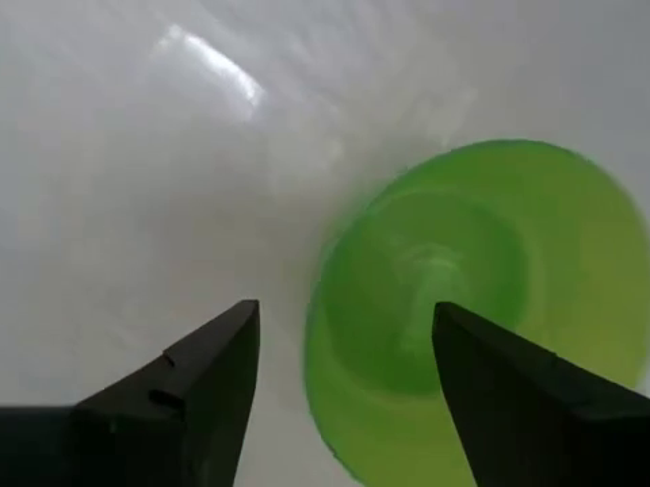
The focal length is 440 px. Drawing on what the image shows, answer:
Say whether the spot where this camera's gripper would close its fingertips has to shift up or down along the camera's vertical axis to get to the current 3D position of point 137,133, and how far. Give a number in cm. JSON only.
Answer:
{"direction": "up", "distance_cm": 6.0}

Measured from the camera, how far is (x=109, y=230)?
158mm

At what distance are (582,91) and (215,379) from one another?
205 mm

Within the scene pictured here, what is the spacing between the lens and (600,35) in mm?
197

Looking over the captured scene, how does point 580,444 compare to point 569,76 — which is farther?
point 569,76

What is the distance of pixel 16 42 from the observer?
0.145 metres

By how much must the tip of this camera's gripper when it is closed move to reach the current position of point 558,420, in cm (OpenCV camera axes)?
(2.9, 0.6, -4.7)

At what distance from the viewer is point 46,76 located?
0.486 ft

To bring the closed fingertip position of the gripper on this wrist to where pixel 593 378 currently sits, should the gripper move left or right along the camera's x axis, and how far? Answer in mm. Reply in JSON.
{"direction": "right", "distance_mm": 37}

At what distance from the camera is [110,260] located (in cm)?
15.9

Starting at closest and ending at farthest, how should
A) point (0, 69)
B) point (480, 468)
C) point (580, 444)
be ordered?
point (580, 444)
point (480, 468)
point (0, 69)

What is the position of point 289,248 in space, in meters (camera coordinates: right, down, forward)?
(-0.015, 0.002, 0.176)

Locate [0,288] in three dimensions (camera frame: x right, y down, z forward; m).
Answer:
(-0.118, 0.017, 0.151)

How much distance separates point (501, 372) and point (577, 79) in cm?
17.4

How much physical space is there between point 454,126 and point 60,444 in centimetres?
18.4

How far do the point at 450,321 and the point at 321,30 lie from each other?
12.8 centimetres

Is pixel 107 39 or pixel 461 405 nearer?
pixel 461 405

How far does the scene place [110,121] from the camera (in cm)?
15.5

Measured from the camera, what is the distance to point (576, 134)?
0.658 feet

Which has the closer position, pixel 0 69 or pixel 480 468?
pixel 480 468

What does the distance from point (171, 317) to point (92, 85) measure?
0.090 meters

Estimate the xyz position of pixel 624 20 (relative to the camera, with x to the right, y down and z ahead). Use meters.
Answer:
(0.131, -0.097, 0.199)

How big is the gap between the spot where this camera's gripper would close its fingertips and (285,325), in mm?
74

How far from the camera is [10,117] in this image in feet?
0.482

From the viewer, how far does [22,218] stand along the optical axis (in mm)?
151

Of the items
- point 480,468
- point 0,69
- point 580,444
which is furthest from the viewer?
point 0,69

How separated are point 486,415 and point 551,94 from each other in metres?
0.165
